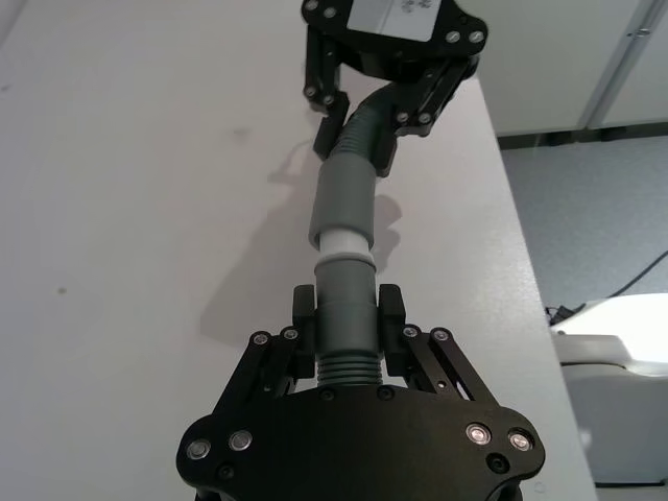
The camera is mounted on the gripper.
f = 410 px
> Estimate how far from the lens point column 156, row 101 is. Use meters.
Depth: 0.382 meters.
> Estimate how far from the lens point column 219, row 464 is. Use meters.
Depth: 0.100 meters.
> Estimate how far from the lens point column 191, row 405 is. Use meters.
Depth: 0.217 meters.
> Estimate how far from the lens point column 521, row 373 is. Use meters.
Depth: 0.231 meters.
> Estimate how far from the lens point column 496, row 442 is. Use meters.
Depth: 0.102 meters.
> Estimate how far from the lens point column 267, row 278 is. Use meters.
Depth: 0.266 meters.
